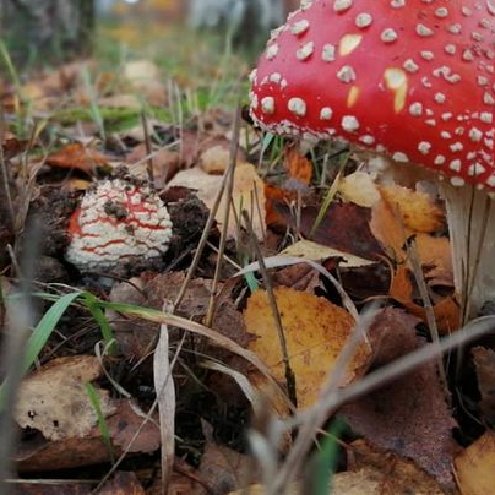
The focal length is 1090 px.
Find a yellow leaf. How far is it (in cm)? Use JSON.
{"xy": [303, 338], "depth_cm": 29.2}
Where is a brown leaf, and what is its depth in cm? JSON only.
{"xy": [406, 402], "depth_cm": 28.2}
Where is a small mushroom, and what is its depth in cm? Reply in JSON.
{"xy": [118, 228], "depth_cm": 33.8}
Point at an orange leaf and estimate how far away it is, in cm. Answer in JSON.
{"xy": [79, 158], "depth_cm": 42.8}
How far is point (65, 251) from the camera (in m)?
0.344
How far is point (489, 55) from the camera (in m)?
0.280
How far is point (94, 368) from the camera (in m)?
0.285
